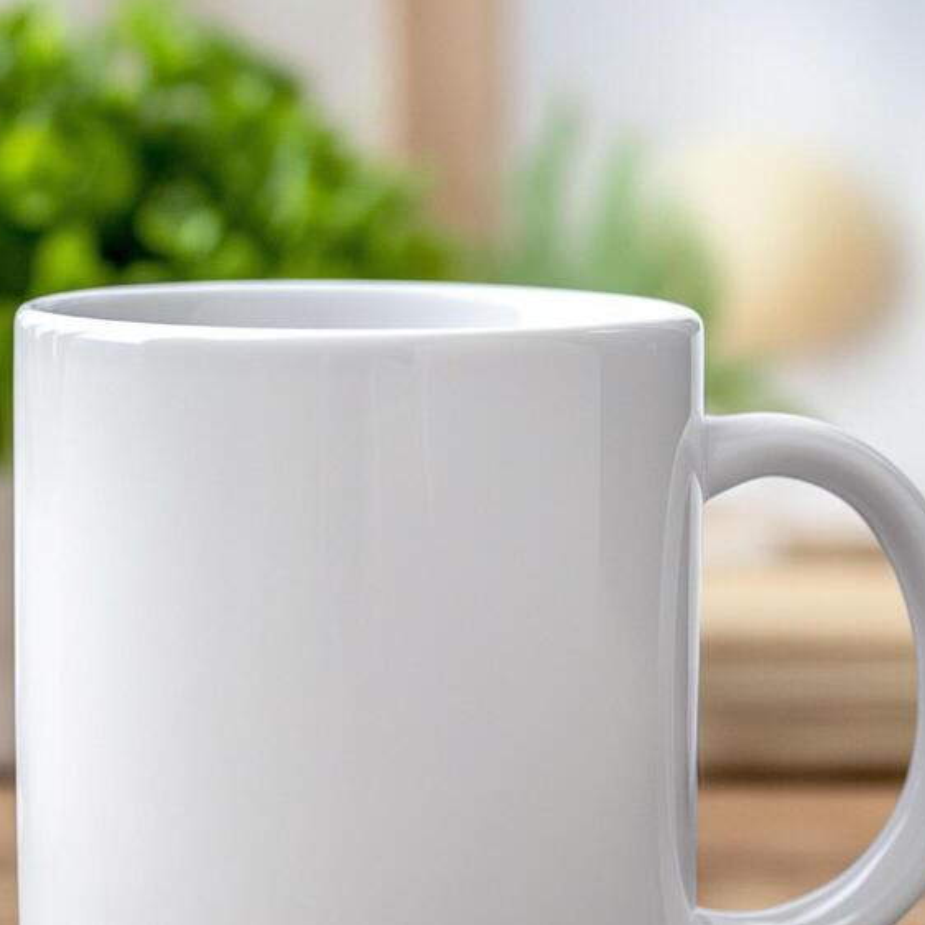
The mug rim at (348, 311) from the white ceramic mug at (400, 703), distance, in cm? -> 7.0 cm
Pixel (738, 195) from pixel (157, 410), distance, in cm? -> 34.8 cm
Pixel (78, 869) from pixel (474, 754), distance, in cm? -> 5.0 cm
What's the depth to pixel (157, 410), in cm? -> 43.4 cm
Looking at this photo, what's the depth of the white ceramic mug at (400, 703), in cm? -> 43.1 cm
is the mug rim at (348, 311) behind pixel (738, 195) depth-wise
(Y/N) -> N
